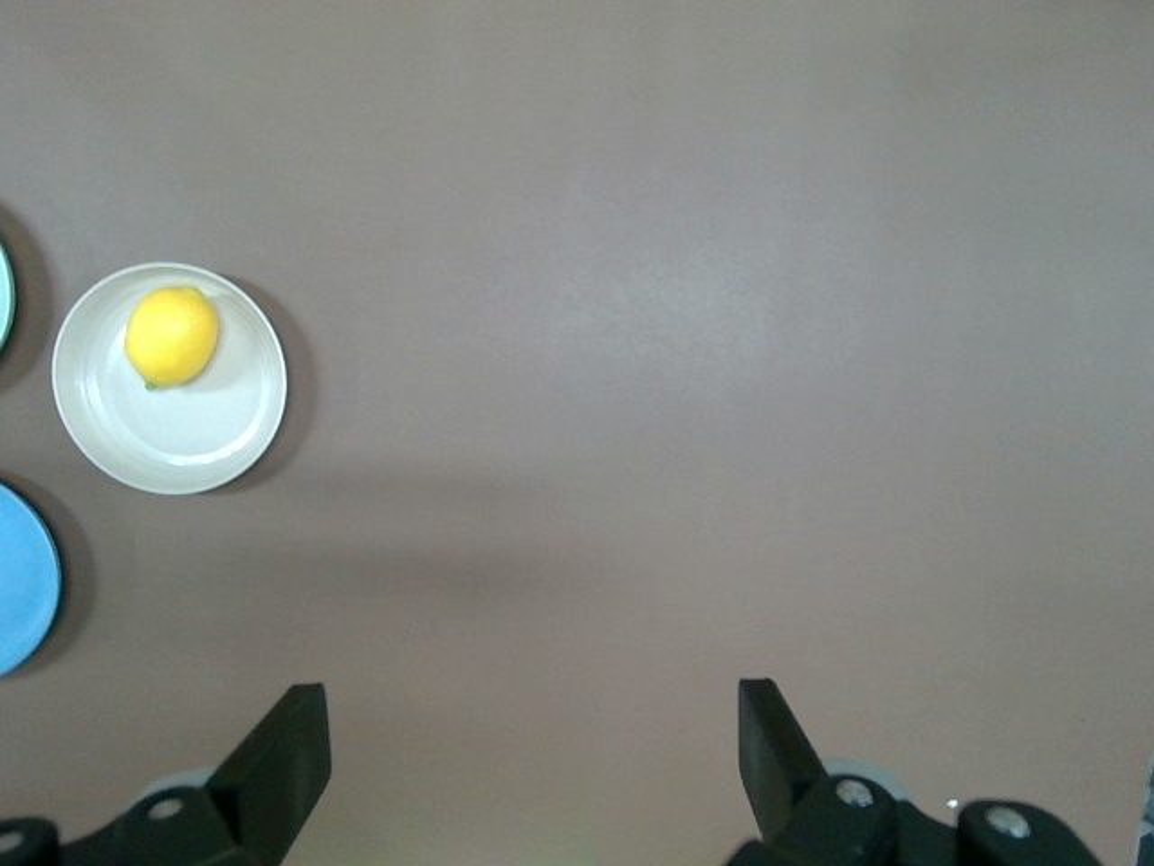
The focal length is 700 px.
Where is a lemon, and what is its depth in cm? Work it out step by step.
Location: (174, 334)
Edge pixels: (172, 287), (172, 386)
Size in pixels = 386 - 287 = 99 px
Real size ≈ 8.1 cm
Distance = focal length × real size / size in pixels = 700 × 8.1 / 99 = 57.3 cm
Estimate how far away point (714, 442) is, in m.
0.634
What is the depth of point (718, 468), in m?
0.636
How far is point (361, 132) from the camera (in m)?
0.599
